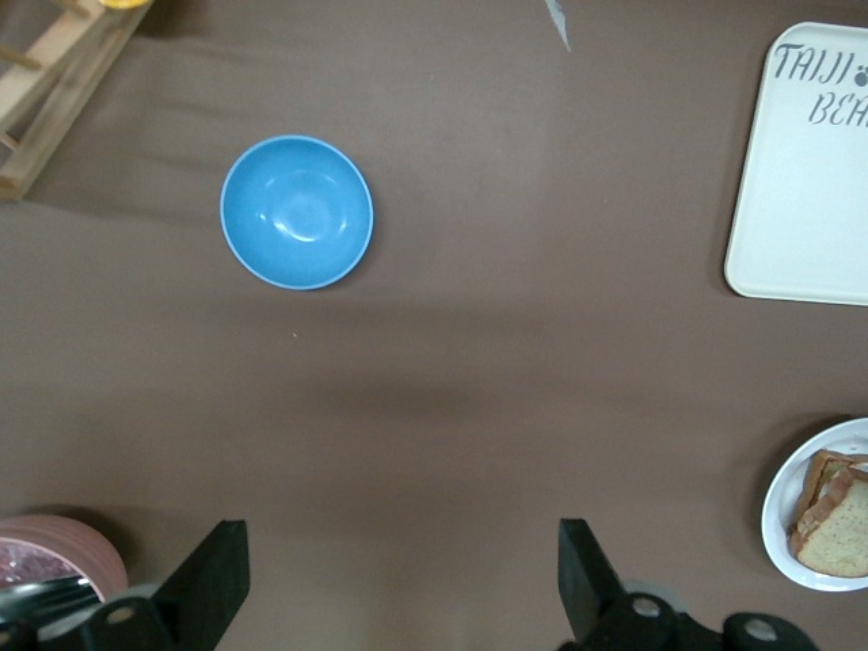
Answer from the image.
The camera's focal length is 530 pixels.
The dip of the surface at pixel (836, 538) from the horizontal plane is 12 degrees.
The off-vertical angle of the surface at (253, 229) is 48 degrees.
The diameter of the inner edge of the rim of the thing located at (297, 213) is 4.9 inches.
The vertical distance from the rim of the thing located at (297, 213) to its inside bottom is 1.4 inches.
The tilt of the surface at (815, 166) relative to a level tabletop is 0 degrees.
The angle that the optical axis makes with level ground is 78 degrees.
